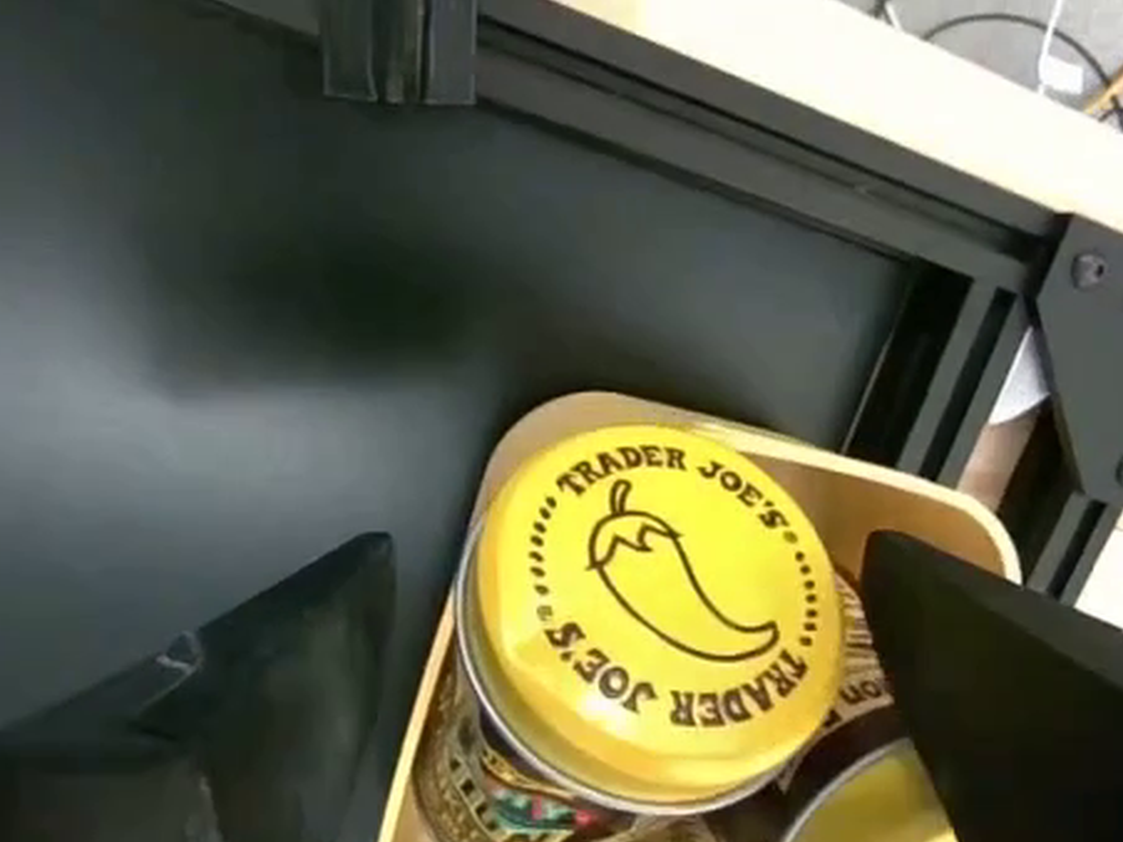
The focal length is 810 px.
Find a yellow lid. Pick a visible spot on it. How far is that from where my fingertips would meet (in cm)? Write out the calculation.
Where the fingertips would meet: pixel (649, 575), depth: about 10.9 cm
Yellow lid: pixel (657, 632), depth: about 9.2 cm
Forward = object depth - fingertip depth = 9.2 - 10.9 = -1.7 cm
Right of the fingertips: about -0.1 cm
Down from the fingertips: about 0.4 cm
Straight-line distance = sqrt(forward^2 + right^2 + down^2) = sqrt((-1.7)^2 + (-0.1)^2 + 0.4^2) = 1.7 cm
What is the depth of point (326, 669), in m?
0.081
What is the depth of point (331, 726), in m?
0.083
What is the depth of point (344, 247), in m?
0.164
